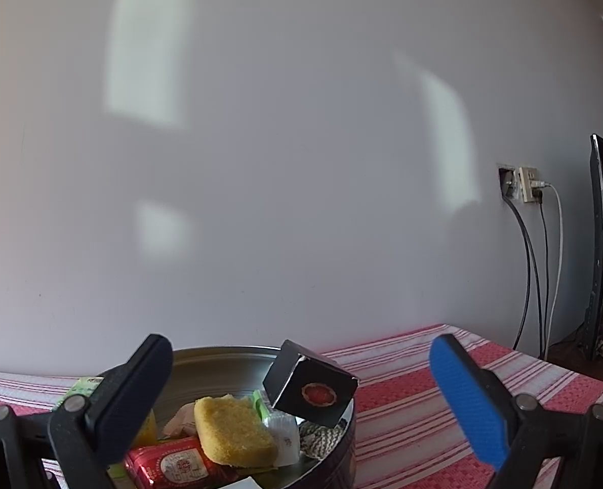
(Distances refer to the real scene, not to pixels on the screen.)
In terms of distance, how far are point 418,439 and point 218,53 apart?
22.83 inches

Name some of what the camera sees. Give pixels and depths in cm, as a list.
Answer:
- red packet [175,467]: 16.1 cm
- yellow sponge [233,431]: 18.7 cm
- wall socket [524,183]: 57.5 cm
- black box [312,391]: 20.7 cm

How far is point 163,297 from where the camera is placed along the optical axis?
0.428m

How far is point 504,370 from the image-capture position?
301mm

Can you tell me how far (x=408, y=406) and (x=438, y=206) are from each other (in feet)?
1.233

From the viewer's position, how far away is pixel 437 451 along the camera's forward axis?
0.199 m

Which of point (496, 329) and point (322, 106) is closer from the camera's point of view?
point (322, 106)

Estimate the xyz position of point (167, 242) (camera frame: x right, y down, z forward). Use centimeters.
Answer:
(-19.7, -0.3, 42.7)

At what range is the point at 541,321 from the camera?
0.601m

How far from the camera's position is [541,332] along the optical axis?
59.9 cm

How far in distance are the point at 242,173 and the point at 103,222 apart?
230 mm

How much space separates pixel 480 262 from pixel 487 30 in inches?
24.50

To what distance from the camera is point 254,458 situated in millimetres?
177

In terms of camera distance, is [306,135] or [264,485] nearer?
[264,485]

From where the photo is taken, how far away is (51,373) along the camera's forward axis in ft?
1.226

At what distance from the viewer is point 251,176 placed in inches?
17.77

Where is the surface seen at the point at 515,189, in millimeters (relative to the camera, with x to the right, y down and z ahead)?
(491, -128, 579)

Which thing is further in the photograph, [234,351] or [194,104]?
[194,104]
